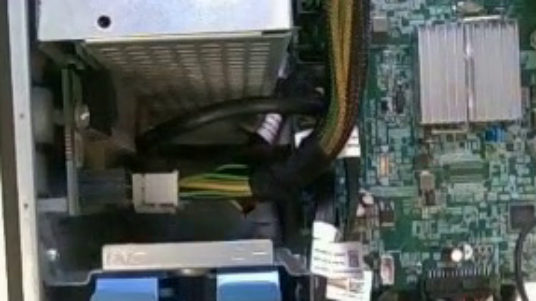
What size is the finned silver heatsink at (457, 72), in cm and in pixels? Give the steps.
Real span: about 4.3 cm
Edges: (418, 74), (519, 69)
Apparent span = sqrt((519 - 418)^2 + (74 - 69)^2) = 101 px
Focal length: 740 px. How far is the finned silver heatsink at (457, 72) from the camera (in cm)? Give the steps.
Distance = focal length * real span / apparent span = 740 * 4.3 / 101 = 31.5 cm
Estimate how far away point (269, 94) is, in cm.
27.3
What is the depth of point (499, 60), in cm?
31.6
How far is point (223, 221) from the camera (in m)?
0.279
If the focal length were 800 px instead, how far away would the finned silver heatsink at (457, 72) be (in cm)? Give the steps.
Distance = focal length * real span / apparent span = 800 * 4.3 / 101 = 34.1 cm
